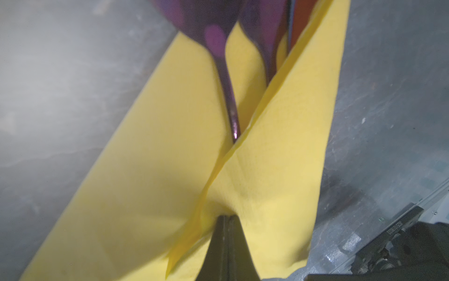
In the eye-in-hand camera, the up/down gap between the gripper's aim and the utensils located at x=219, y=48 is 0.088 m up.
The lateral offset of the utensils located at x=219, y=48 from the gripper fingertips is 0.002 m left.
